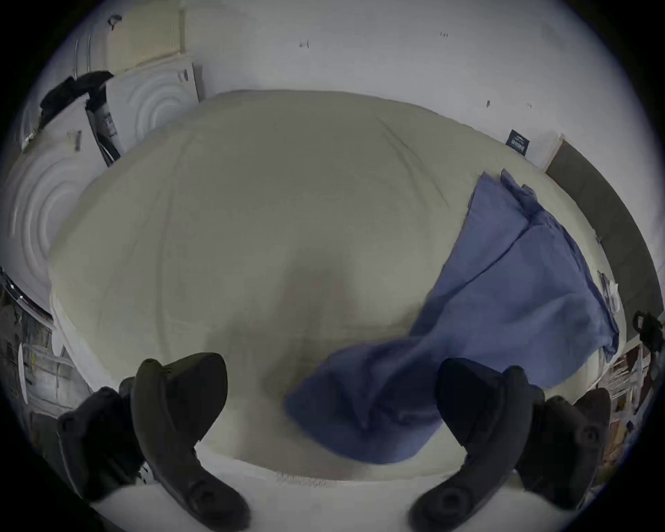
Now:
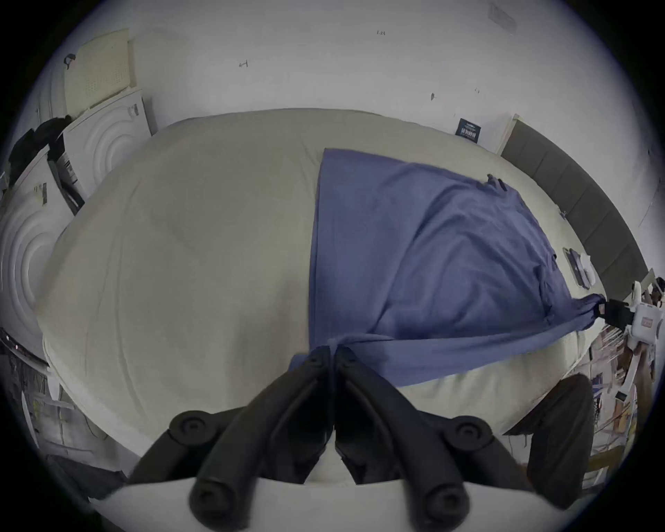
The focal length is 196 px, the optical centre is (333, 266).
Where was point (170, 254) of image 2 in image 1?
[252, 199]
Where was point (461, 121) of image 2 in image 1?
[512, 132]
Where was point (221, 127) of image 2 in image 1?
[283, 97]
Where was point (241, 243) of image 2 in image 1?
[354, 199]
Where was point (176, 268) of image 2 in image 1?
[263, 215]
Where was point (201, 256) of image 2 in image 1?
[301, 205]
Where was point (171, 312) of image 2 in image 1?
[256, 268]
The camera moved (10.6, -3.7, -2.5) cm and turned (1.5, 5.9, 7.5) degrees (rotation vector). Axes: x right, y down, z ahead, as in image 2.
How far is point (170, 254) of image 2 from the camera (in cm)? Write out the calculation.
Same point in image 1: (252, 199)
Lens distortion: too large to triangulate
Depth ≈ 20.6 cm
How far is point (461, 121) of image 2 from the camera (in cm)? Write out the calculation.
Same point in image 1: (512, 132)
Lens distortion: too large to triangulate
Depth ≈ 76.3 cm
